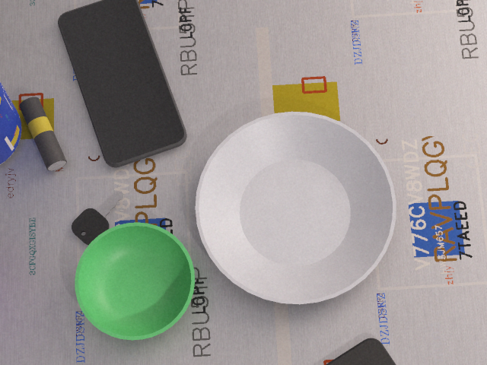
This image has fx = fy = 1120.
camera-to-plate @ <295, 207> distance	95.1 centimeters
the bowl @ <135, 280> observed depth	93.4 centimeters
real distance the bowl @ <135, 280> to the plate @ <295, 207>	14.9 centimeters
the phone @ <122, 80> distance to camera	98.4 centimeters
distance between the key @ <94, 220> and the phone @ <122, 80>	12.8 centimeters
the point at <480, 149>–the point at <322, 261> distance	17.2 centimeters
3D distance between the point at <173, 46> and the point at <303, 314>	26.8 centimeters
